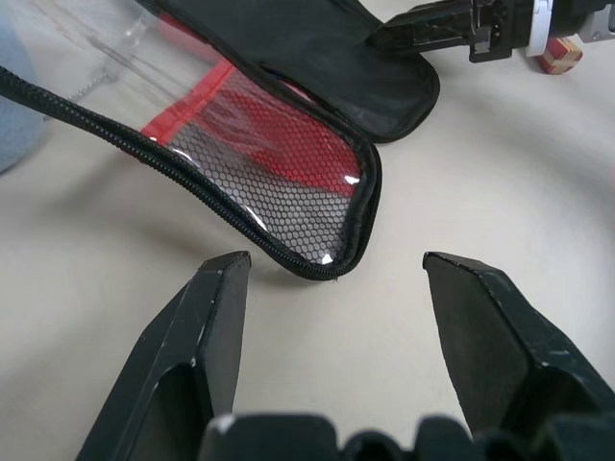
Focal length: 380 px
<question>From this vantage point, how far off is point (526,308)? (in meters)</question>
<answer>around 0.069 m</answer>
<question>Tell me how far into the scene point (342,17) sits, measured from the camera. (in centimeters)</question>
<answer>around 30.5 cm</answer>
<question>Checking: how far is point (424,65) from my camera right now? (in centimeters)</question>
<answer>around 29.4 cm</answer>
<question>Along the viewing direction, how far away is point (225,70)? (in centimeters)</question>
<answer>around 22.2 cm</answer>
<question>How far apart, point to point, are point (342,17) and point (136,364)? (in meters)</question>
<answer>around 0.317 m</answer>
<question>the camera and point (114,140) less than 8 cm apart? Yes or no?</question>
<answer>no</answer>
